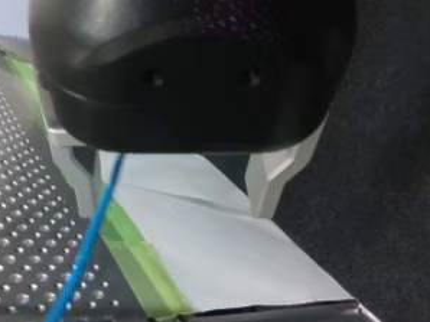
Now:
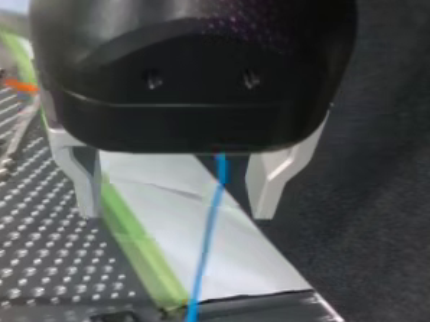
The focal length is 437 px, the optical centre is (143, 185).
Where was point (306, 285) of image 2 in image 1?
[346, 294]
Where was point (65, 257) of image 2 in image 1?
[37, 264]
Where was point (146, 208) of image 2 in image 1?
[148, 214]
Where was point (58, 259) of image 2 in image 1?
[27, 265]
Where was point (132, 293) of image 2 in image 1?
[115, 302]
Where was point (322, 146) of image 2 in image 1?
[353, 137]
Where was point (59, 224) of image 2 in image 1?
[37, 230]
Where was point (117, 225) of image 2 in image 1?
[110, 232]
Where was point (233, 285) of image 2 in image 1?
[249, 294]
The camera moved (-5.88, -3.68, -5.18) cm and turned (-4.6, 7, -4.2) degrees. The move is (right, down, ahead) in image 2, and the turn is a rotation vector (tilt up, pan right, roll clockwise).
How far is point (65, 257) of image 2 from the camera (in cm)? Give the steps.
In image 1: (37, 264)
Lens distortion: small
Corrected for the turn = (37, 264) rotated by (4.6, -7, 4.2) degrees = (-25, 220)
Disparity in x = -25 - 65 = -90 px
Pixels from centre = -25 - 143 = -168 px
Depth = (focal length · move right - pixels from centre · move ahead) / disparity = (437 · (-5.88) - (-168) · (-5.18)) / (-90) = (-2569.56 - 870.24) / (-90) = -3439.8 / (-90) = 38.2 cm
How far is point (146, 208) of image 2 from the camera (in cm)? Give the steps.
In image 1: (148, 214)
Lens distortion: small
Corrected for the turn = (148, 214) rotated by (4.6, -7, 4.2) degrees = (94, 177)
Disparity in x = 94 - 146 = -52 px
Pixels from centre = 94 - 143 = -49 px
Depth = (focal length · move right - pixels from centre · move ahead) / disparity = (437 · (-5.88) - (-49) · (-5.18)) / (-52) = (-2569.56 - 253.82) / (-52) = -2823.38 / (-52) = 54.3 cm
